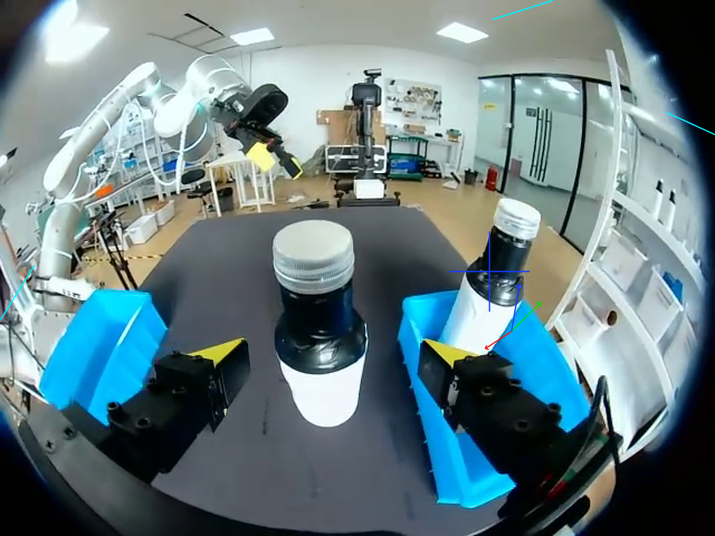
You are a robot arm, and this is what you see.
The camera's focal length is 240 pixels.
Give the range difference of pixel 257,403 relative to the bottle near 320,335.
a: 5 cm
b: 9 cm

b

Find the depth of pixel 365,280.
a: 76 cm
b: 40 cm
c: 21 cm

b

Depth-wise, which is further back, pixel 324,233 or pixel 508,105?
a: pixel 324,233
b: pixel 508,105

b

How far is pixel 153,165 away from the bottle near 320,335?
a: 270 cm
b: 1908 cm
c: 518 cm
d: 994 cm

c

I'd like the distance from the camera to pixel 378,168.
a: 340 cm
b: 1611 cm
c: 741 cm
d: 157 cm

a

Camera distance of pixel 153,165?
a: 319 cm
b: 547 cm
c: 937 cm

a

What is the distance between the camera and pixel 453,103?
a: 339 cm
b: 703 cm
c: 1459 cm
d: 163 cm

a

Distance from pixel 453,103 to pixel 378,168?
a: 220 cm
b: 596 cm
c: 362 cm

a

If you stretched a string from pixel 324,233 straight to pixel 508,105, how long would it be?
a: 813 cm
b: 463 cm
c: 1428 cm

b

